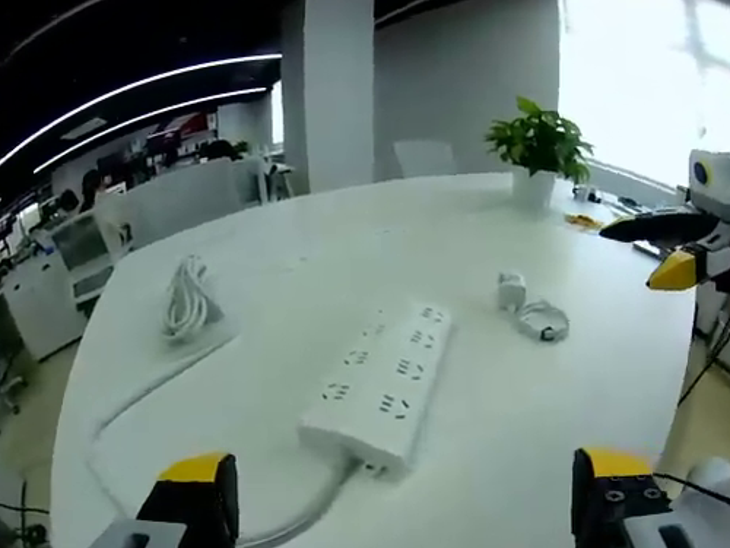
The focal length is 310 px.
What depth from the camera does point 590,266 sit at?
0.481m

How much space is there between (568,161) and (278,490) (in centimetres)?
101.6

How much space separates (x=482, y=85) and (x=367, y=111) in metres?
1.092

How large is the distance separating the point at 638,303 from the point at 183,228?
1362 mm

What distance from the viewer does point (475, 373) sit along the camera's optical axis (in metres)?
0.280

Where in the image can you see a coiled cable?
[546, 323]

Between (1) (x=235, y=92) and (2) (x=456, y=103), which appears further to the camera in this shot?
(1) (x=235, y=92)

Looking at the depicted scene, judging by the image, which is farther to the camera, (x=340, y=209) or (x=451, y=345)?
(x=340, y=209)

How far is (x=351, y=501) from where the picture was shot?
0.576ft

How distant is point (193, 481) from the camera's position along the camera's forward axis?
71mm

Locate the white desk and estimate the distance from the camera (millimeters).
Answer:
[297, 260], 564 millimeters

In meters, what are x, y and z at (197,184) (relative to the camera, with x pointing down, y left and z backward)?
(-0.356, 0.645, -1.033)

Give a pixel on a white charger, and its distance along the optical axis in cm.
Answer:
(511, 291), 36.4 cm

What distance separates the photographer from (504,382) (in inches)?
10.42

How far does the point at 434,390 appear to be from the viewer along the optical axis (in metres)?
0.267

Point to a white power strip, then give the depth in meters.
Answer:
(381, 382), 0.245 meters

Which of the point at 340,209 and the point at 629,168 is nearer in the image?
the point at 340,209

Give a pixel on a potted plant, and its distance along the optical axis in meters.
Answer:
(540,145), 0.755 meters

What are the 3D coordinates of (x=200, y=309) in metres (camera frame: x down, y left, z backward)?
(0.041, 0.225, -0.377)

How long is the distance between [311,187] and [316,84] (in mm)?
976

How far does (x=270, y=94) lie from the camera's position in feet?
16.178

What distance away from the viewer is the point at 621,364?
25.3 cm
